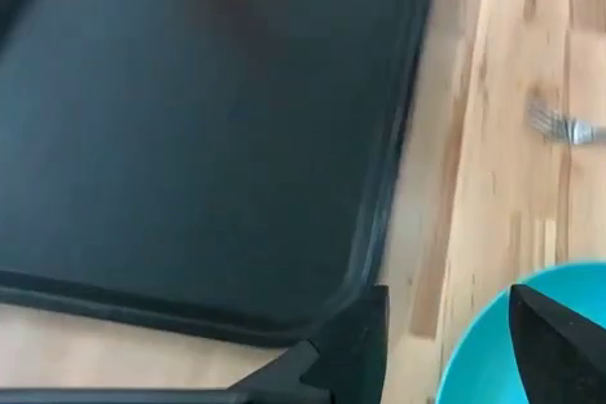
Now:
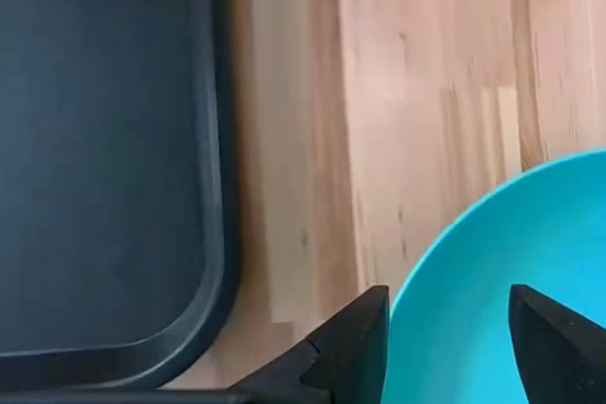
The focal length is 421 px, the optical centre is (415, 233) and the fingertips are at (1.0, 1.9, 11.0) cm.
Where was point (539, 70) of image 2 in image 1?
[572, 215]
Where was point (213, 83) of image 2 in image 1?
[387, 175]
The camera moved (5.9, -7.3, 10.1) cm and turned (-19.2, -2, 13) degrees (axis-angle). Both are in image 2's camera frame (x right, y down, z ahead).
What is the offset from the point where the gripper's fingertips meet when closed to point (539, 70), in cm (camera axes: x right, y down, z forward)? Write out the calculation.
Match in image 1: (572, 215)
Lens distortion: small
Corrected for the turn = (572, 215) rotated by (19.2, 2, -13) degrees = (578, 24)
Disparity in y = 24 − 70 = -46 px
Pixels from centre = 24 − 233 = -209 px
Depth = (focal length × move down − pixels from centre × move ahead) ÷ disparity = (421 × (-7.3) − (-209) × 10.1) ÷ (-46) = (-3073.3 − (-2110.9)) ÷ (-46) = -962.4 ÷ (-46) = 20.9 cm
Right of the camera = (x − centre x) × depth ÷ focal length = (539 − 415) × 20.9 ÷ 421 = 6.2 cm
Down from the camera = (y − centre y) × depth ÷ focal length = (70 − 233) × 20.9 ÷ 421 = -8.1 cm
From the fingertips = (right, down, depth) − fingertips = (6.2, -8.1, 20.9) − (1.0, 1.9, 11.0) = (5.2, -10.0, 9.9) cm
Between the fingers? no
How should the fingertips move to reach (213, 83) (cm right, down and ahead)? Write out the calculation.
Match in image 1: (387, 175)
Lens distortion: small
Corrected for the turn = (387, 175) rotated by (19.2, 2, -13) degrees = (369, 27)
Disparity in x = 369 − 213 = 156 px
Pixels from centre = 369 − 415 = -46 px
Depth = (focal length × move right − pixels from centre × move ahead) ÷ disparity = (421 × 5.9 − (-46) × 10.1) ÷ 156 = (2483.9 − (-464.6)) ÷ 156 = 2948.5 ÷ 156 = 18.9 cm
Right of the camera ≈ -9.2 cm
Down from the camera ≈ -6.7 cm
From the fingertips = (right, down, depth) − fingertips = (-9.2, -6.7, 18.9) − (1.0, 1.9, 11.0) = (-10.2, -8.6, 7.9) cm
Between the fingers? no
